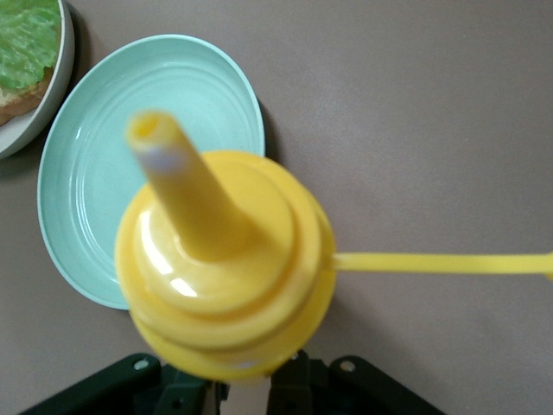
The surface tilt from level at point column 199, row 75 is 22 deg.
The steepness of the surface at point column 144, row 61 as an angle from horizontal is 46 deg.
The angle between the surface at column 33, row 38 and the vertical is 64 deg.
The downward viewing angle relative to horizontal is 68 deg.
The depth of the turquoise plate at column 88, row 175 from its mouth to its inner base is 2.3 centimetres.
